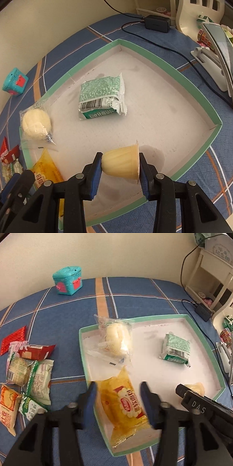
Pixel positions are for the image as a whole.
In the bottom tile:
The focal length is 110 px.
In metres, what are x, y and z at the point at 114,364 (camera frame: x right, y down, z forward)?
(-0.003, 0.026, 0.190)

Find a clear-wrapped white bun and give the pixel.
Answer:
[116,340]

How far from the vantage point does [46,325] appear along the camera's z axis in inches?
9.37

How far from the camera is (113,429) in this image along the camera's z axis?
125 millimetres

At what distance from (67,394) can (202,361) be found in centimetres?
31.4

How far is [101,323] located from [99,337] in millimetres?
43

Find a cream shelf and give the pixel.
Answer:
[211,279]

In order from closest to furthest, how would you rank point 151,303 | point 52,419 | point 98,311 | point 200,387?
1. point 52,419
2. point 200,387
3. point 98,311
4. point 151,303

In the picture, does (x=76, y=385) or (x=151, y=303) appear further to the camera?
(x=151, y=303)

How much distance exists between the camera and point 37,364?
166 mm

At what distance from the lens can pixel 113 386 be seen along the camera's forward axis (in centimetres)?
13.9

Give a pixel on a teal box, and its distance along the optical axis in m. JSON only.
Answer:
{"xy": [68, 280], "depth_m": 0.260}

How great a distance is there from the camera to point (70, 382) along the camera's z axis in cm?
18.0

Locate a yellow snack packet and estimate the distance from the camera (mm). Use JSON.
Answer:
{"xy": [123, 405], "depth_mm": 125}

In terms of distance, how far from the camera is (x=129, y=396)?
0.428 ft

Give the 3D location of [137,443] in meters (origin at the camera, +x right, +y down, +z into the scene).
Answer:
(0.034, 0.155, 0.129)

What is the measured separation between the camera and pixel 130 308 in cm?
27.7

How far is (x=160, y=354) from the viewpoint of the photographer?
0.703ft

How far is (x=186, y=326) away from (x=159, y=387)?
0.207 meters

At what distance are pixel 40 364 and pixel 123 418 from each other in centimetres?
17.3

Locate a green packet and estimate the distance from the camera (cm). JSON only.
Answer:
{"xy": [175, 347], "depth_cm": 19.6}

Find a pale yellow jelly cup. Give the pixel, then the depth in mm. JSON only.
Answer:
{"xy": [196, 387], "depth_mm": 146}

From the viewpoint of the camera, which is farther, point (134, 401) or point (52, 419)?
point (134, 401)
